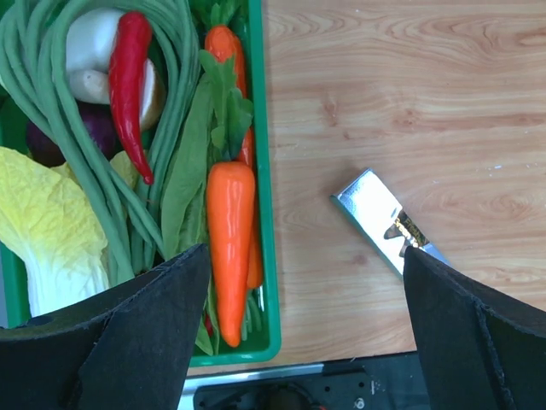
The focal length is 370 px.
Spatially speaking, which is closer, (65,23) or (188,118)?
(65,23)

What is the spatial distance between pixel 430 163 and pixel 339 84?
5.44 inches

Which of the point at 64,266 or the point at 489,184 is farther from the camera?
the point at 489,184

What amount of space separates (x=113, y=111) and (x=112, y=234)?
107mm

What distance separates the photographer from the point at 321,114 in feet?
1.344

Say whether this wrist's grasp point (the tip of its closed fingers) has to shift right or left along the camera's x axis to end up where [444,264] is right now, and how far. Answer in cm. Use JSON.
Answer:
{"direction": "right", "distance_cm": 4.4}

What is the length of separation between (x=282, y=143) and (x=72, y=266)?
234 millimetres

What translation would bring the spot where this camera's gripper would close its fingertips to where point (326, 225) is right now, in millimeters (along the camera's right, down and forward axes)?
(48, 5, 267)

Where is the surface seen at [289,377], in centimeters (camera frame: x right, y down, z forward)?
(2.0, 19.8, 41.9)

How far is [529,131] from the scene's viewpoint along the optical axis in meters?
0.410

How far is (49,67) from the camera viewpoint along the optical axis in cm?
30.7

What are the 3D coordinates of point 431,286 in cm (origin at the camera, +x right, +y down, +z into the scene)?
(5.0, 2.5, 11.1)

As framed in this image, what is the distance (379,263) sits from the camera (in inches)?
16.43

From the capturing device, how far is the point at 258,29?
1.136 feet

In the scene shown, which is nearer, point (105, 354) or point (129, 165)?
point (105, 354)

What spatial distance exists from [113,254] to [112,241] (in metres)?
0.013

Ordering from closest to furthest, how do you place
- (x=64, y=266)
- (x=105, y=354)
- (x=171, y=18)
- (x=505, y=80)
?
(x=105, y=354) → (x=64, y=266) → (x=171, y=18) → (x=505, y=80)

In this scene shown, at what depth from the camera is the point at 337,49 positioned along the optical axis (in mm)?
406

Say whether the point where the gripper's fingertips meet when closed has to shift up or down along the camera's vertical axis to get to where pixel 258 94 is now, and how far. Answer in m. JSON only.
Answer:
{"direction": "up", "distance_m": 0.122}

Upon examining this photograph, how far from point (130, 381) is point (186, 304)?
0.122ft

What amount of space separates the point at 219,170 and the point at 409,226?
203mm

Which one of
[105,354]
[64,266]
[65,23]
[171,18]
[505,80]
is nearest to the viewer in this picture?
[105,354]

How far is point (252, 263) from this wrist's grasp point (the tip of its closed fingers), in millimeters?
227

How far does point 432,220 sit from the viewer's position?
41.5cm

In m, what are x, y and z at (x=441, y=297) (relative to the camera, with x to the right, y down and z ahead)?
(0.049, 0.027, 0.102)

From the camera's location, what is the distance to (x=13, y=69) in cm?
32.0

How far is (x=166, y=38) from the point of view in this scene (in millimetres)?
372
